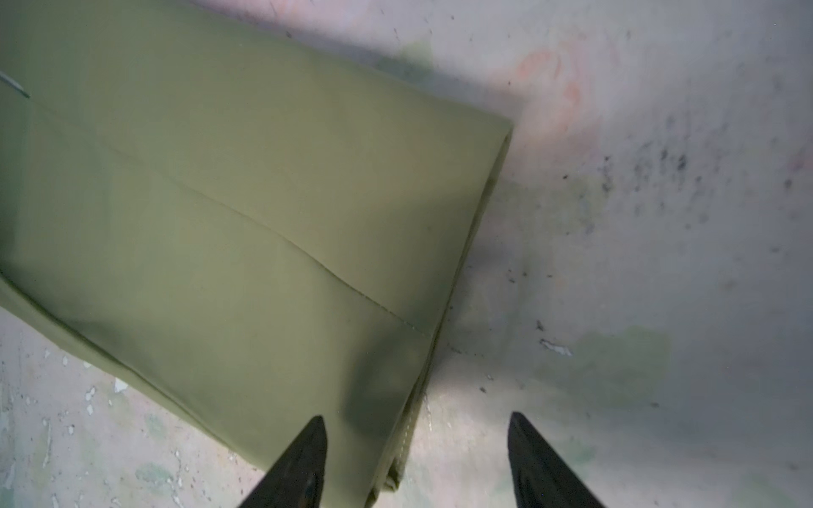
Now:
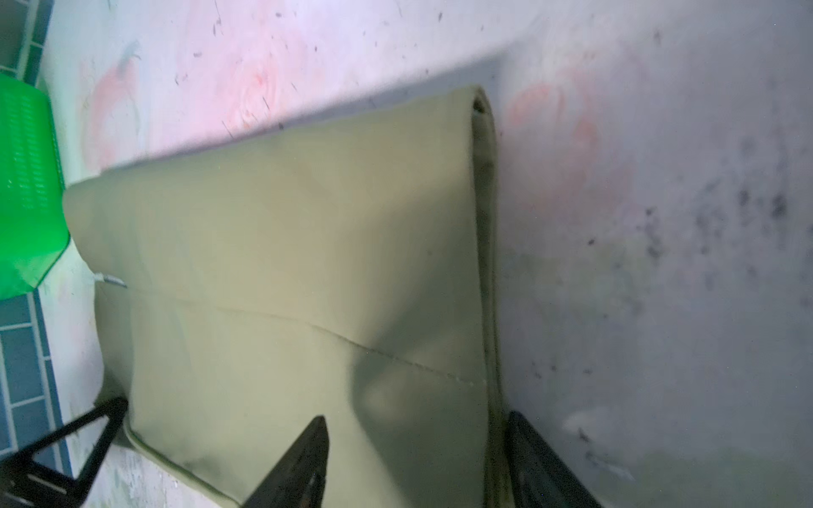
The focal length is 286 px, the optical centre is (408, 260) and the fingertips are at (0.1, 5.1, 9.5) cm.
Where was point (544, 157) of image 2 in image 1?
[540, 107]
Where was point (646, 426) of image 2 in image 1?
[584, 315]
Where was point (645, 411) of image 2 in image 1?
[585, 304]
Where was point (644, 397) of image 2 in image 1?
[586, 294]
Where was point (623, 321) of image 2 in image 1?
[579, 238]
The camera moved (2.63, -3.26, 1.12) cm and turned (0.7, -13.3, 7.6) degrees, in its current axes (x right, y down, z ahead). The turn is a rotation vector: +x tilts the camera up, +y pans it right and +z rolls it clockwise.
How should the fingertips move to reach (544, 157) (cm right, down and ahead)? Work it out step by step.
In image 1: (540, 107)
Lens distortion: small
Without the rotation = (540, 107) rotated by (-0.7, 13.3, -7.6) degrees = (604, 67)
Disparity in y = 67 − 157 = -90 px
Pixels from centre = 67 − 260 = -193 px
Depth = (focal length × move down − pixels from centre × move ahead) ÷ disparity = (286 × (-3.26) − (-193) × 1.12) ÷ (-90) = (-932.36 − (-216.16)) ÷ (-90) = -716.2 ÷ (-90) = 8.0 cm
Right of the camera ≈ 3.8 cm
Down from the camera ≈ -2.7 cm
From the fingertips = (right, down, depth) − fingertips = (3.8, -2.7, 8.0) − (0.1, 5.1, 9.5) = (3.7, -7.8, -1.5) cm
Between the fingers? no
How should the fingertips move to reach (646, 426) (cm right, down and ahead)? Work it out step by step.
In image 1: (584, 315)
Lens distortion: small
Without the rotation = (584, 315) rotated by (-0.7, 13.3, -7.6) degrees = (701, 297)
Disparity in y = 297 − 426 = -129 px
Pixels from centre = 297 − 260 = 37 px
Depth = (focal length × move down − pixels from centre × move ahead) ÷ disparity = (286 × (-3.26) − 37 × 1.12) ÷ (-129) = (-932.36 − 41.44) ÷ (-129) = -973.8 ÷ (-129) = 7.5 cm
Right of the camera ≈ 6.3 cm
Down from the camera ≈ 4.1 cm
From the fingertips = (right, down, depth) − fingertips = (6.3, 4.1, 7.5) − (0.1, 5.1, 9.5) = (6.2, -1.0, -2.0) cm
Between the fingers? no
